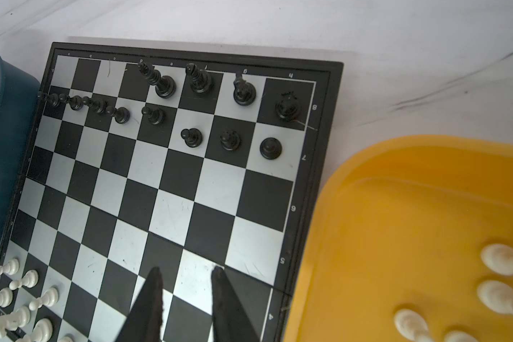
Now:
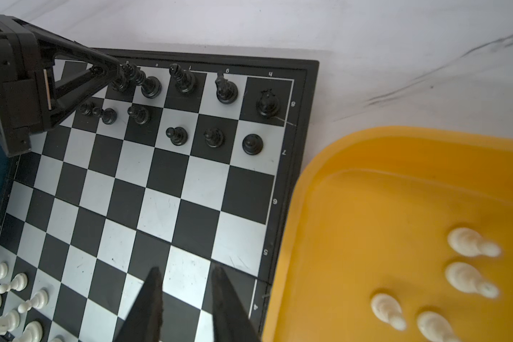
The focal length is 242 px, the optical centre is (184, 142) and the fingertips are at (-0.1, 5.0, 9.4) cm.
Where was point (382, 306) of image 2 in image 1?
[407, 322]
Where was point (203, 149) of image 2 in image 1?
[218, 151]
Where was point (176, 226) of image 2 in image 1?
[189, 230]
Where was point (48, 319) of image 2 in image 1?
[58, 317]
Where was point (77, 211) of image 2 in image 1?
[89, 210]
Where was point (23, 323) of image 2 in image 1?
[34, 319]
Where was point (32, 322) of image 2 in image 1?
[42, 319]
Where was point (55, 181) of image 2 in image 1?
[67, 179]
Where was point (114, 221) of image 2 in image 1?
[125, 222]
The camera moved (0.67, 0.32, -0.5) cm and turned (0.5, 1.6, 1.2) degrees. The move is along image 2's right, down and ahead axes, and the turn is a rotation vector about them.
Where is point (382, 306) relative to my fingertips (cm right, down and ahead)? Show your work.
Same point in image 1: (407, 322)
Lens distortion: small
Without the rotation = (407, 322) rotated by (-0.5, -1.6, -1.2) degrees = (400, 316)
Shift in x = 400 − 382 = 18 px
Pixels from centre = 400 − 184 = 216 px
Depth = (focal length × move right − pixels from centre × move ahead) / shift = (242 × 0.67 − 216 × (-0.5)) / 18 = (162.14 − (-108)) / 18 = 270.14 / 18 = 15.0 cm
Right of the camera ≈ 12.3 cm
Down from the camera ≈ 9.5 cm
Offset = (right, down, depth) − fingertips = (12.3, 9.5, 15.0) − (-0.1, 5.0, 9.4) = (12.4, 4.5, 5.6) cm
Between the fingers? no
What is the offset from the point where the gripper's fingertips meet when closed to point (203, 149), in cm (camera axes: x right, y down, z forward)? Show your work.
Same point in image 1: (218, 151)
Lens distortion: small
Without the rotation = (218, 151) rotated by (-0.5, -1.6, -1.2) degrees = (211, 152)
Shift in x = 211 − 203 = 8 px, too small to triangulate
Depth ≈ 20.7 cm
Right of the camera = (x − centre x) × depth / focal length = (203 − 184) × 20.7 / 242 = 1.6 cm
Down from the camera = (y − centre y) × depth / focal length = (149 − 142) × 20.7 / 242 = 0.6 cm
Offset = (right, down, depth) − fingertips = (1.6, 0.6, 20.7) − (-0.1, 5.0, 9.4) = (1.7, -4.4, 11.3) cm
Between the fingers? no
